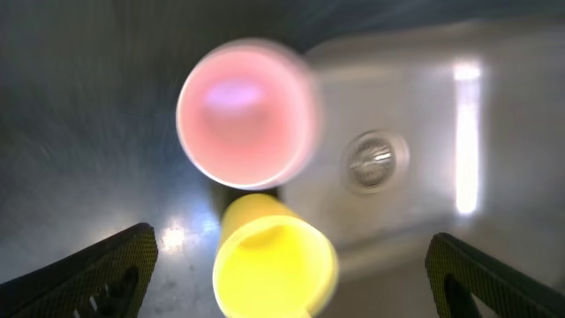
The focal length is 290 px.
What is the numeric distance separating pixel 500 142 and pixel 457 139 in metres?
0.075

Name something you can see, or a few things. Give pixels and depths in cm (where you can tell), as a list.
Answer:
- pink cup (245, 113)
- yellow cup (274, 261): 24.1 cm

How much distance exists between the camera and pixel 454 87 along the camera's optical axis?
0.325m

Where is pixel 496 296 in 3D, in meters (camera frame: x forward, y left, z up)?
(0.067, -0.052, -0.032)

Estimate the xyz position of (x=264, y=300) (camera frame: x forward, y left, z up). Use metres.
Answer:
(0.204, 0.008, -0.101)

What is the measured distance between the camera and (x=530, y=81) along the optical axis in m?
0.367

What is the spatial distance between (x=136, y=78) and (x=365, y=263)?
0.295 metres

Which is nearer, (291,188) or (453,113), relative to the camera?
(291,188)

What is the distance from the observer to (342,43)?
27.0cm

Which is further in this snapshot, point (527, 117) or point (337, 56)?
point (527, 117)

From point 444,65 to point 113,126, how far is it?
33.7 cm

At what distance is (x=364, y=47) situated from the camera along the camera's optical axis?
0.280 metres

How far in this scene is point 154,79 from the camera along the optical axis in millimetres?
221

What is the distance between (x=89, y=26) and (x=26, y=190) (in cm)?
12.8

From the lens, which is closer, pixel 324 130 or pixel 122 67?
pixel 122 67

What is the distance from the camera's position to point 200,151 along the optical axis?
0.547 ft

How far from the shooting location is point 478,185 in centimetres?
35.8

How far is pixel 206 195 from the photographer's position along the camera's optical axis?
0.249 meters
